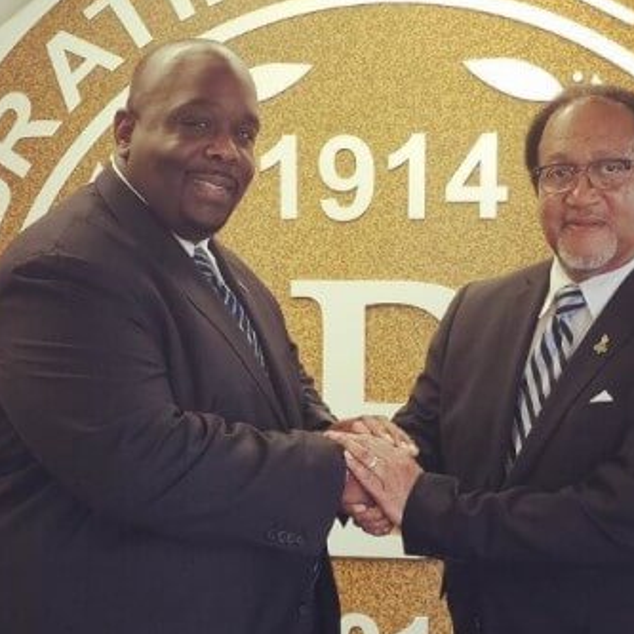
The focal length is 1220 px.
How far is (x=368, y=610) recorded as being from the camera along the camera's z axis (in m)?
3.14

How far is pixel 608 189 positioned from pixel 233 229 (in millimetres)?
1299

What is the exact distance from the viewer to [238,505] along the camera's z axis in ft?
6.04

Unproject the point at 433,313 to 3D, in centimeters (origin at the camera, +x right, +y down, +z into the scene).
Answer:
(30, -1, 315)

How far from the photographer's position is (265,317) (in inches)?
89.9

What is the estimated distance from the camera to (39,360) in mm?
1820

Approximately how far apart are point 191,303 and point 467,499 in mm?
554

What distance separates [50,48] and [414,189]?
1005 millimetres

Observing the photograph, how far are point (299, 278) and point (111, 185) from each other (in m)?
1.21

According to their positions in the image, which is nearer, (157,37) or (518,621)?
(518,621)

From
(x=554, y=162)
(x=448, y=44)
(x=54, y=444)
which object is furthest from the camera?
(x=448, y=44)

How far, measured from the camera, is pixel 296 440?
194cm

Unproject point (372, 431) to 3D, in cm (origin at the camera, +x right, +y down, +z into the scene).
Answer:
(10, 21, 222)

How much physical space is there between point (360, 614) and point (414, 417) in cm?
96

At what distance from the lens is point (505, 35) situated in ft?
10.2

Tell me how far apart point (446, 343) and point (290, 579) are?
23.7 inches

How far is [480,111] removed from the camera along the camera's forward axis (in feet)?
10.3

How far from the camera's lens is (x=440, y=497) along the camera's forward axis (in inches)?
79.7

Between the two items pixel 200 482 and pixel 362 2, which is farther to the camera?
pixel 362 2

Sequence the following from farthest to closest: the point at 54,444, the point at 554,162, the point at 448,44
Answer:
the point at 448,44
the point at 554,162
the point at 54,444

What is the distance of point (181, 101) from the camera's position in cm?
206

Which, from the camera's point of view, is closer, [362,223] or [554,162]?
[554,162]

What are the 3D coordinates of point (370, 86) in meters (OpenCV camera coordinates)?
(0.14, -0.59, 3.15)
